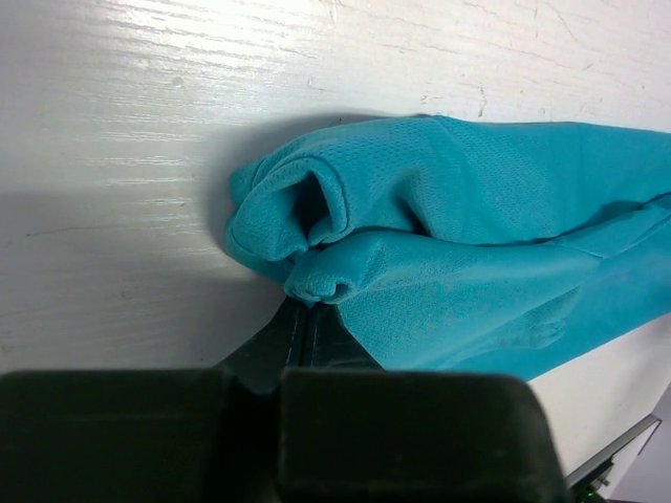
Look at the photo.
lens-to-point at (x=345, y=115) distance: 12.8 cm.
closer: the point at (x=161, y=303) or the point at (x=29, y=99): The point at (x=29, y=99).
the point at (x=553, y=130) rearward offset from the point at (x=70, y=123): 9.2 cm.
